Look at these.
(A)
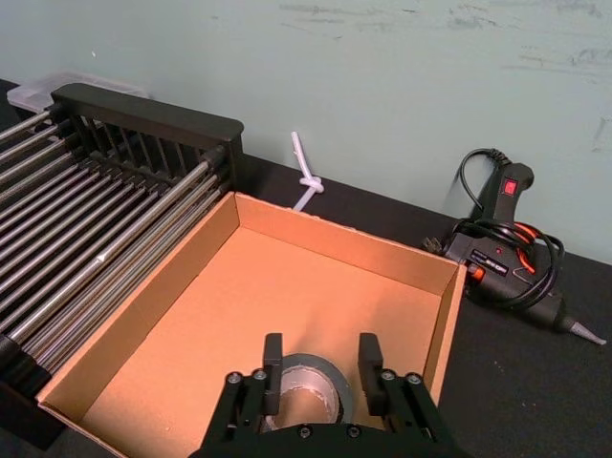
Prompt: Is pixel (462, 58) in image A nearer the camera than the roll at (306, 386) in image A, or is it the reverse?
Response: The roll at (306, 386) in image A

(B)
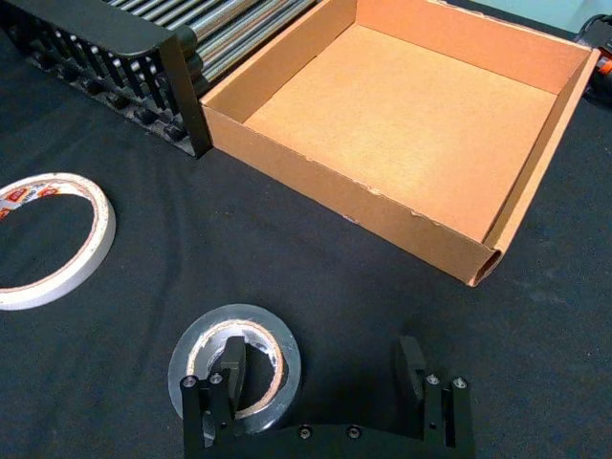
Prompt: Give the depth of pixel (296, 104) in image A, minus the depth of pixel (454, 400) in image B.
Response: 229 mm

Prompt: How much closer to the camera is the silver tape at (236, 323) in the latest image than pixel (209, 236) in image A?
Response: 122 mm

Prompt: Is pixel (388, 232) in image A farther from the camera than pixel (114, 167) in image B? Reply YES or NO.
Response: YES

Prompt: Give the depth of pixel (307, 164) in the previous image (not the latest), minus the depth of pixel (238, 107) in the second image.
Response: 147 mm

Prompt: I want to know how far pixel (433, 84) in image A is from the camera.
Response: 302 mm

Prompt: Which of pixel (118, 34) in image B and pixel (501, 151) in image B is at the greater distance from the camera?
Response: Pixel (501, 151) in image B

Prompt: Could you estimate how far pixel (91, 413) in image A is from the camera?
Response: 236 mm

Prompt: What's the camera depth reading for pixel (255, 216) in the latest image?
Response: 240 mm

